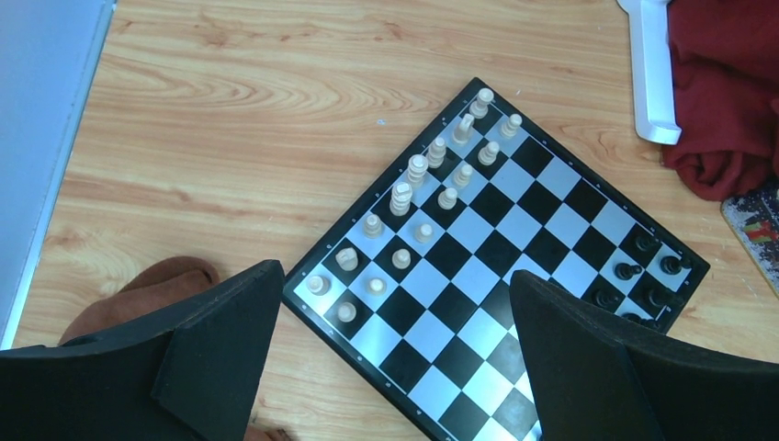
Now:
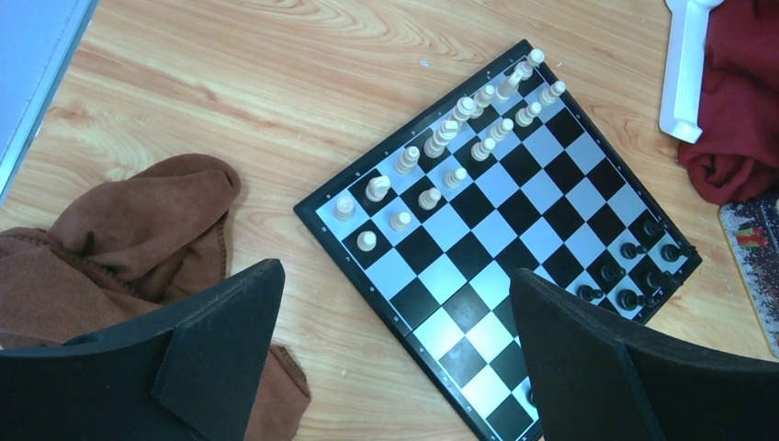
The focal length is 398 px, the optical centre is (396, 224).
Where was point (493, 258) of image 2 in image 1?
[478, 306]
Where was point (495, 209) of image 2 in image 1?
[472, 254]
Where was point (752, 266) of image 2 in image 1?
[771, 262]
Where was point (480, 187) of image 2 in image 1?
[454, 236]
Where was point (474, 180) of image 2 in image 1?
[446, 230]
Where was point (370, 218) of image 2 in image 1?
[347, 287]
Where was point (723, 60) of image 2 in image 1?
[689, 54]
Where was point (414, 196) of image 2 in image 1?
[388, 257]
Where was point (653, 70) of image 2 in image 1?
[619, 75]
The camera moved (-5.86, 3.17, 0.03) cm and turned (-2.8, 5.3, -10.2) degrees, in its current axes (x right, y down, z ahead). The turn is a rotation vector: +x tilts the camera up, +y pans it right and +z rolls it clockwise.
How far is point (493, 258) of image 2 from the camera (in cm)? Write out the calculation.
Same point in image 1: (478, 306)
Lens distortion: small
Corrected for the turn = (478, 306) rotated by (2.8, -5.3, 10.2) degrees = (426, 295)
Shift in x = 426 - 493 = -67 px
Pixels from centre = 426 - 396 = 30 px
Depth = (focal length × move right - pixels from centre × move ahead) / shift = (398 × (-5.86) - 30 × 0.03) / (-67) = (-2332.28 - 0.9) / (-67) = -2333.18 / (-67) = 34.8 cm
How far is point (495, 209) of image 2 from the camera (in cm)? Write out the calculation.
Same point in image 1: (472, 254)
Lens distortion: small
Corrected for the turn = (472, 254) rotated by (2.8, -5.3, 10.2) degrees = (430, 244)
Shift in x = 430 - 495 = -65 px
Pixels from centre = 430 - 396 = 34 px
Depth = (focal length × move right - pixels from centre × move ahead) / shift = (398 × (-5.86) - 34 × 0.03) / (-65) = (-2332.28 - 1.02) / (-65) = -2333.3 / (-65) = 35.9 cm
